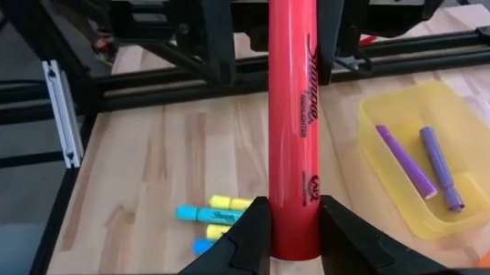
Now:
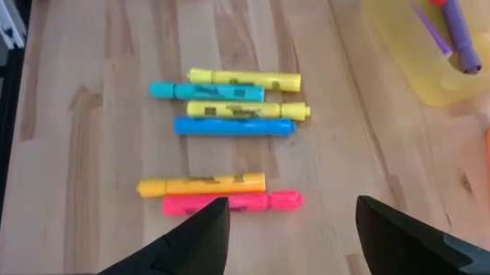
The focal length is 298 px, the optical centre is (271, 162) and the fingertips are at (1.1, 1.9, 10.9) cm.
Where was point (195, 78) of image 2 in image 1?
[215, 204]
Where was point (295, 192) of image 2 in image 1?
out of view
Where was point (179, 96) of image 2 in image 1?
[201, 220]
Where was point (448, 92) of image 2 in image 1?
[431, 230]
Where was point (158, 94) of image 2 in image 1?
[182, 216]
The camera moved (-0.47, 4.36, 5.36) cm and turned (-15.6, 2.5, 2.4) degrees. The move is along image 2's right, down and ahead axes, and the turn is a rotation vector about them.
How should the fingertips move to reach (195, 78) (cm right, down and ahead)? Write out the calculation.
Same point in image 1: (215, 204)
Lens distortion: small
Corrected for the turn = (215, 204) rotated by (15.6, -2.5, -2.4) degrees = (202, 125)
Disparity in y = 125 - 78 = 47 px
Pixels from centre = 125 - 162 = -37 px
Depth = (focal length * move down - pixels from centre * move ahead) / disparity = (298 * 4.36 - (-37) * 5.36) / 47 = (1299.28 - (-198.32)) / 47 = 1497.6 / 47 = 31.9 cm
Right of the camera = (x - centre x) * depth / focal length = (195 - 271) * 31.9 / 298 = -8.1 cm
Down from the camera = (y - centre y) * depth / focal length = (78 - 162) * 31.9 / 298 = -9.0 cm
From the fingertips = (right, down, depth) - fingertips = (-8.1, -9.0, 31.9) - (1.1, 1.9, 10.9) = (-9.2, -10.9, 21.0) cm
Is that point where the fingertips would close? no
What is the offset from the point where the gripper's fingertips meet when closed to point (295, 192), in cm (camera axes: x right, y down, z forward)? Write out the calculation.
Same point in image 1: out of view, so can't triangulate
Depth: about 27.1 cm
Right of the camera = (x - centre x) * depth / focal length = (295 - 271) * 27.1 / 298 = 2.2 cm
Down from the camera = (y - centre y) * depth / focal length = (192 - 162) * 27.1 / 298 = 2.7 cm
From the fingertips = (right, down, depth) - fingertips = (2.2, 2.7, 27.1) - (1.1, 1.9, 10.9) = (1.1, 0.8, 16.2) cm
Is that point where the fingertips would close? no
